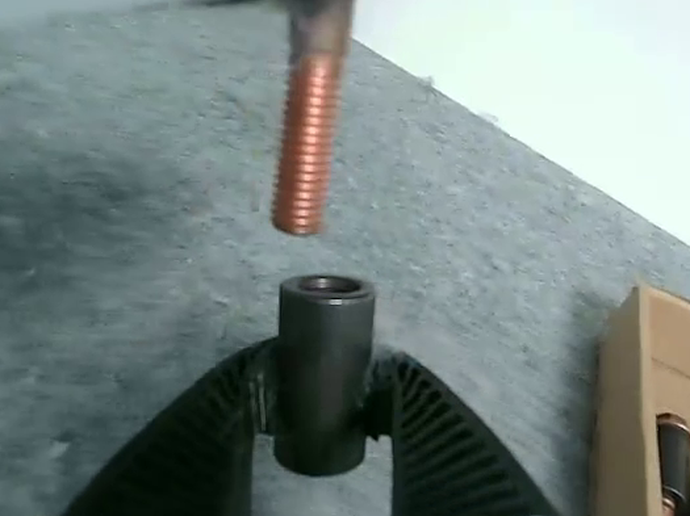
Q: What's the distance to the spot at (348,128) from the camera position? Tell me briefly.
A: Looks like 40.8 centimetres.
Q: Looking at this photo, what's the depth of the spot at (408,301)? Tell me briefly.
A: Somewhere near 29.9 centimetres.
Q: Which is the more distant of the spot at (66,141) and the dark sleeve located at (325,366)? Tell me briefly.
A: The spot at (66,141) is further away.
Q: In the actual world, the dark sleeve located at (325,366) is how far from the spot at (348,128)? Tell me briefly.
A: Best guess: 32.2 centimetres.
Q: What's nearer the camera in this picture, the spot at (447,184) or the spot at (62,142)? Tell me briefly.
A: The spot at (62,142) sits closer.
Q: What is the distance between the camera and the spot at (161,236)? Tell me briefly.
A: It's roughly 28.2 centimetres from the lens.
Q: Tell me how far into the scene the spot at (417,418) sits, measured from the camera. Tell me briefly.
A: About 9.8 centimetres from the camera.
